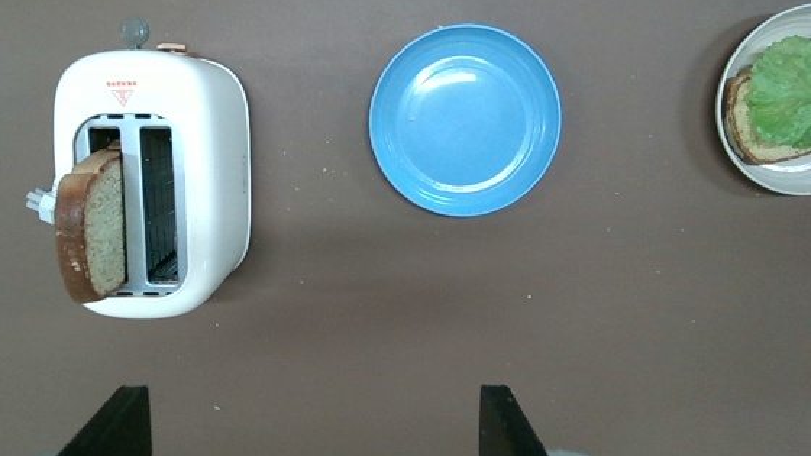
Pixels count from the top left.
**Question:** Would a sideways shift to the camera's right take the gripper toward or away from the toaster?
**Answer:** away from

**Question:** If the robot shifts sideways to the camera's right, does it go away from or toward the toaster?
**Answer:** away from

